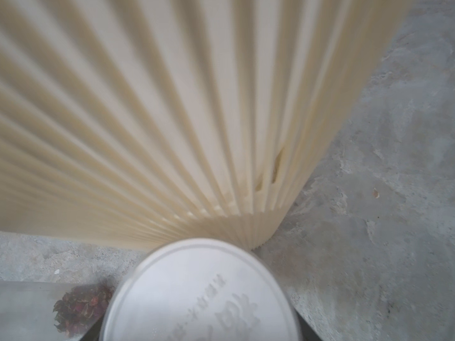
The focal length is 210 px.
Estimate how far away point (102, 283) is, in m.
0.301
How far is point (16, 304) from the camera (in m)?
0.193
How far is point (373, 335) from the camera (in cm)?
20.7
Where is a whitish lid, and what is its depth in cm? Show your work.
Location: (199, 308)
Edge pixels: (110, 303), (289, 303)
Apparent span = 289 - 110 = 179 px
Actual span ≈ 5.8 cm
Depth = focal length * actual span / apparent span = 210 * 5.8 / 179 = 6.8 cm
